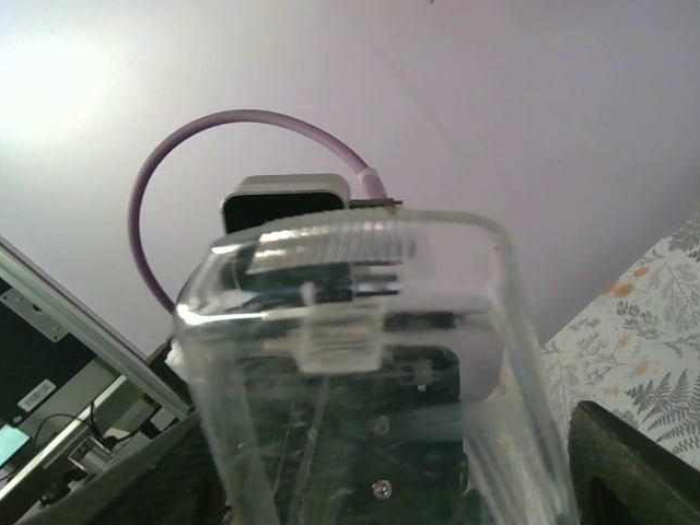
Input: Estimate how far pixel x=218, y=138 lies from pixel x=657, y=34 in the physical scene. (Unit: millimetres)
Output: 663mm
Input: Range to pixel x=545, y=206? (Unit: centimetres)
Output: 70.5cm
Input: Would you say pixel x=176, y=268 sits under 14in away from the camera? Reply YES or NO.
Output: NO
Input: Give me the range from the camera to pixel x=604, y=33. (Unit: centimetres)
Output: 65.3cm
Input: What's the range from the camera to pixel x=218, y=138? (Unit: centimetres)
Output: 68.2cm
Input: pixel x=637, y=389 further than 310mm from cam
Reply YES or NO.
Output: YES
